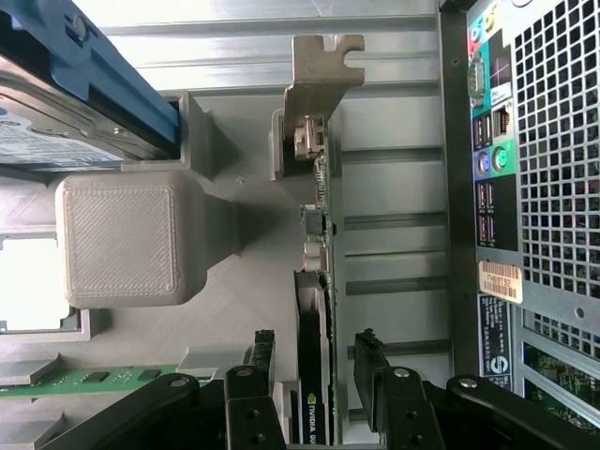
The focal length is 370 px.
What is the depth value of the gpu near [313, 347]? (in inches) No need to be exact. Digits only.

6

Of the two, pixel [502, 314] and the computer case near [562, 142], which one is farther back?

pixel [502, 314]

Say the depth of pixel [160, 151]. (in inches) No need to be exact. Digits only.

6

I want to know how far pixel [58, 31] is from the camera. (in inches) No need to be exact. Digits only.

3

